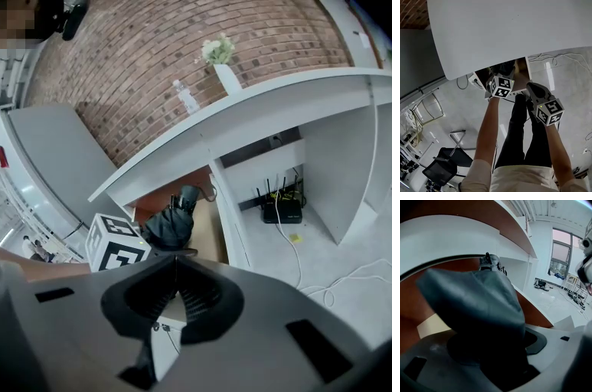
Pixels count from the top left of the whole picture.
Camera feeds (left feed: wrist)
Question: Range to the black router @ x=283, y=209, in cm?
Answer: 70.0

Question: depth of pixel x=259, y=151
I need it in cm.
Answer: 64.7

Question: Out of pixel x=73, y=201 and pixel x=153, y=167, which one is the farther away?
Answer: pixel x=73, y=201

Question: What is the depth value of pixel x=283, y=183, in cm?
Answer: 74.0

